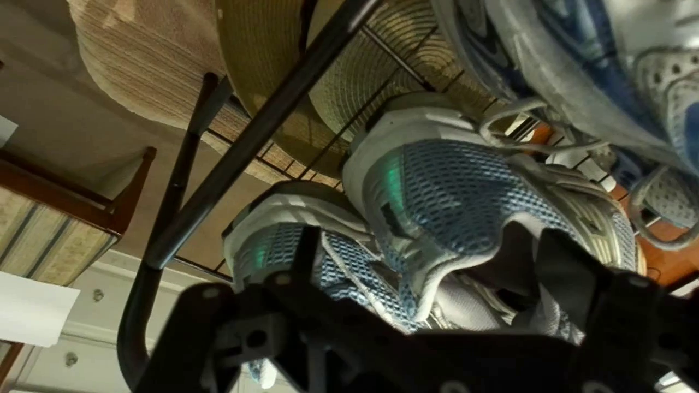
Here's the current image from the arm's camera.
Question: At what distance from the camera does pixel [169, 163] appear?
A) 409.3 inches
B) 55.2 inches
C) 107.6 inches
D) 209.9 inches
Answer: B) 55.2 inches

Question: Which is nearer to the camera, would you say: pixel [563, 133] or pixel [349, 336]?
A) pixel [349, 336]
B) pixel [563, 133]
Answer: A) pixel [349, 336]

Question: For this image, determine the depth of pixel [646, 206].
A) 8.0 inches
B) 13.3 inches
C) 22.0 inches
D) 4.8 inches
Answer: A) 8.0 inches

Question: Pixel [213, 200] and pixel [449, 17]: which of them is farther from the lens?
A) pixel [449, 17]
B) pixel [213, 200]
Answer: B) pixel [213, 200]

